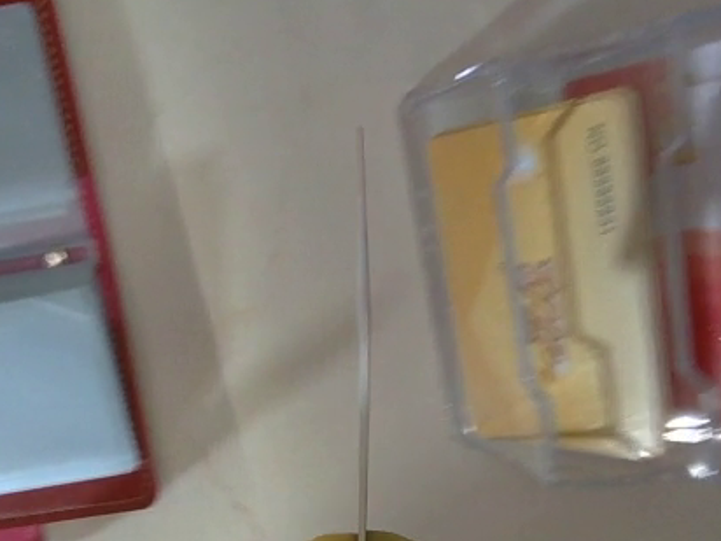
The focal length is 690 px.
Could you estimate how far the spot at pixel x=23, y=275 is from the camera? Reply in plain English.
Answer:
The distance from the camera to the spot at pixel x=23, y=275 is 192mm.
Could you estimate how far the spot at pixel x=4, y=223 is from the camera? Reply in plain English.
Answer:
The distance from the camera to the spot at pixel x=4, y=223 is 191mm.
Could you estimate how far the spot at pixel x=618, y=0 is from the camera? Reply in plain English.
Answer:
The distance from the camera to the spot at pixel x=618, y=0 is 197mm.
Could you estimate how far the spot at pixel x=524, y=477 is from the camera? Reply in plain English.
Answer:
The distance from the camera to the spot at pixel x=524, y=477 is 211mm.
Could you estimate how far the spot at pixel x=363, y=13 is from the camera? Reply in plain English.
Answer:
The distance from the camera to the spot at pixel x=363, y=13 is 195mm.
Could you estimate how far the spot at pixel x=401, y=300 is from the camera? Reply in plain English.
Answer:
The distance from the camera to the spot at pixel x=401, y=300 is 204mm.
